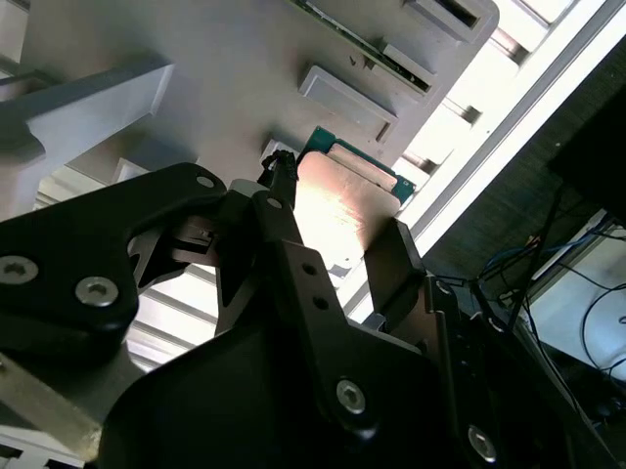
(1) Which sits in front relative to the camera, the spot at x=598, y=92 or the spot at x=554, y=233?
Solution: spot at x=598, y=92
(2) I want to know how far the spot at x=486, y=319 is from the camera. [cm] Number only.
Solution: 11.0
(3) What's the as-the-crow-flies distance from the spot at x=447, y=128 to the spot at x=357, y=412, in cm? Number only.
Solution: 21.3
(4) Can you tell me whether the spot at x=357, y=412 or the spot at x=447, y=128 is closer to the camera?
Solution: spot at x=357, y=412
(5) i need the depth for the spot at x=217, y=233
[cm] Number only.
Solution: 10.8
